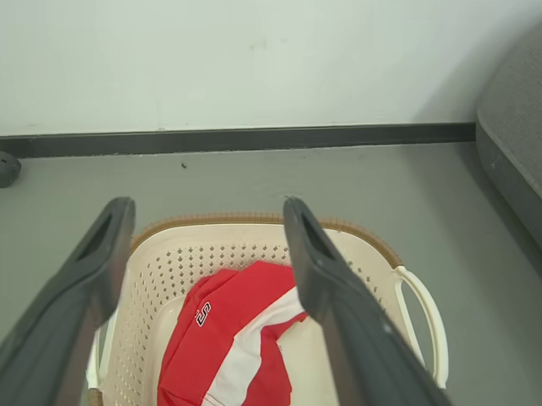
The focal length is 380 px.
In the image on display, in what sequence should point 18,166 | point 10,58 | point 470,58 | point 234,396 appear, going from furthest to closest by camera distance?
1. point 470,58
2. point 18,166
3. point 10,58
4. point 234,396

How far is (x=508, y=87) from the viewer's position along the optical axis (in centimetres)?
61.2

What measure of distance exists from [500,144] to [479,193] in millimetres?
117

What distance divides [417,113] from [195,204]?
0.442 metres

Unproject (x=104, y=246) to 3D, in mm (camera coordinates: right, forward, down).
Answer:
(-39, 82, 10)

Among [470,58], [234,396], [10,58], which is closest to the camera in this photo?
[234,396]

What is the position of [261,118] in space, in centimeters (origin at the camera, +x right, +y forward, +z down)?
(-1.7, 65.8, -14.9)

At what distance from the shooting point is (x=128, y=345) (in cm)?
37.3

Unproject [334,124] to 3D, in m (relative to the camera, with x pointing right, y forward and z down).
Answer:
(0.114, 0.703, -0.144)

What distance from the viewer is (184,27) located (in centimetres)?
50.0

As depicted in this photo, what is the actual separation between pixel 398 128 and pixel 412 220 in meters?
0.190

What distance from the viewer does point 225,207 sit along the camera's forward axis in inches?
23.87

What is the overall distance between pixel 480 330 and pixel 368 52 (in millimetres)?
430

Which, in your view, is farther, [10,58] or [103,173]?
[103,173]

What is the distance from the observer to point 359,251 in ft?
1.436

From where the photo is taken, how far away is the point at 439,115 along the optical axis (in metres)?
0.742

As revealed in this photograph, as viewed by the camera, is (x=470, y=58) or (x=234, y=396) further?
(x=470, y=58)

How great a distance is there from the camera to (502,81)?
0.625 m

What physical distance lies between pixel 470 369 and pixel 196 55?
0.564 metres

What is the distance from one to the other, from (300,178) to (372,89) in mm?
190

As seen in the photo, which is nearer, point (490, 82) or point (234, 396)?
point (234, 396)

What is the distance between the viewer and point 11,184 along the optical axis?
0.557 meters

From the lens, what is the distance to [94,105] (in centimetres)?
55.9
